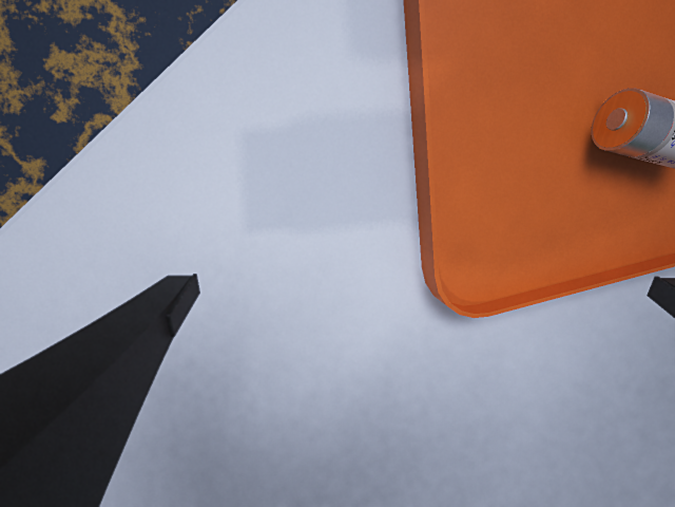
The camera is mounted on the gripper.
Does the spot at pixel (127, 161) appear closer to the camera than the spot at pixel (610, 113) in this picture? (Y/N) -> Y
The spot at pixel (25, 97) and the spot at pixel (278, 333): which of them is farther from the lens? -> The spot at pixel (25, 97)
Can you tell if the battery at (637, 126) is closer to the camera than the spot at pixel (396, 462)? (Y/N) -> Y
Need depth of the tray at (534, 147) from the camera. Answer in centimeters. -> 18.1 cm
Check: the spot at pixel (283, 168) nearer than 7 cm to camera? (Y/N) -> N
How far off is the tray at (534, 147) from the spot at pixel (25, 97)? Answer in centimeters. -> 107.6 cm
